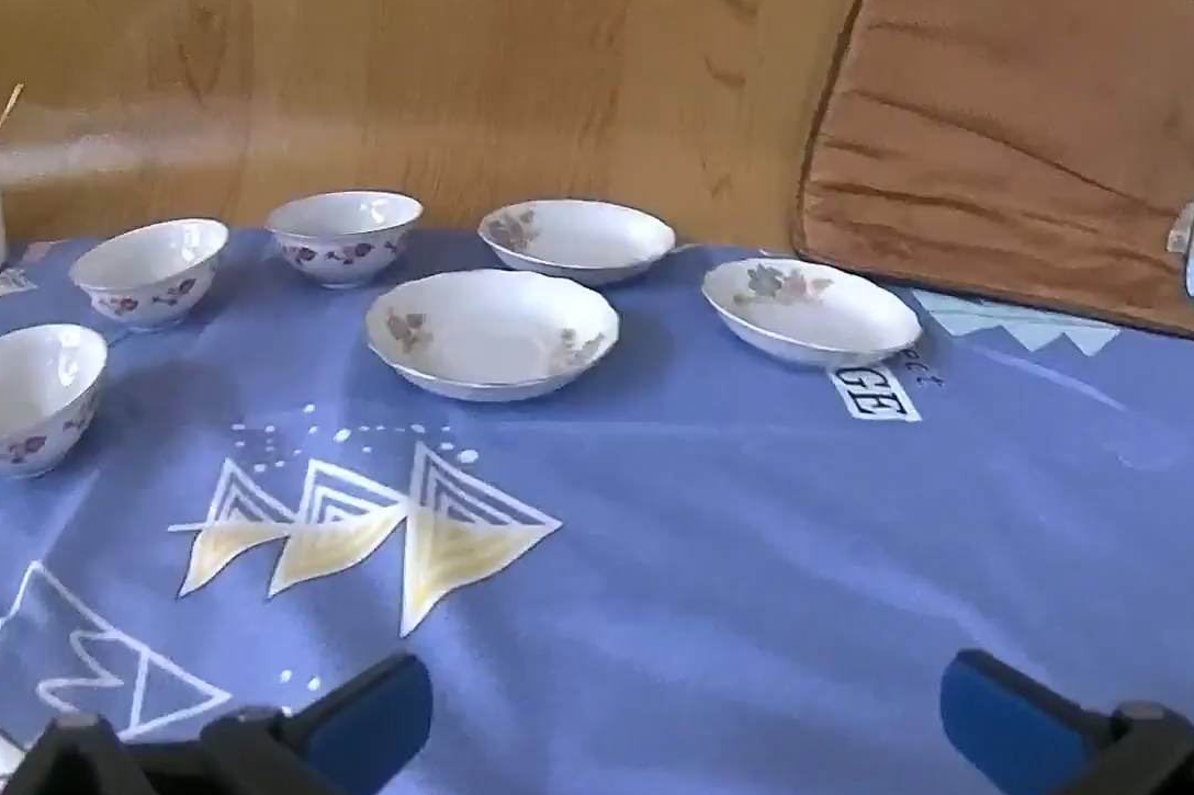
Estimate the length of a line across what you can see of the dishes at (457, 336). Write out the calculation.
True size ≈ 11.5 cm
Opposite edges: (365, 336), (619, 336)
Size in the image = 619 - 365 = 254 px
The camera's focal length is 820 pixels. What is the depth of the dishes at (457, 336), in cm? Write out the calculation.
Distance = focal length · true size / size in the image = 820 · 11.5 / 254 = 37.1 cm
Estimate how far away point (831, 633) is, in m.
0.263
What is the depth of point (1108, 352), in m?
0.487
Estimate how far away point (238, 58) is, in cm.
45.5
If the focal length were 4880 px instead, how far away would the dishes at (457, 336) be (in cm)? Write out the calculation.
Distance = focal length · true size / size in the image = 4880 · 11.5 / 254 = 220.9 cm
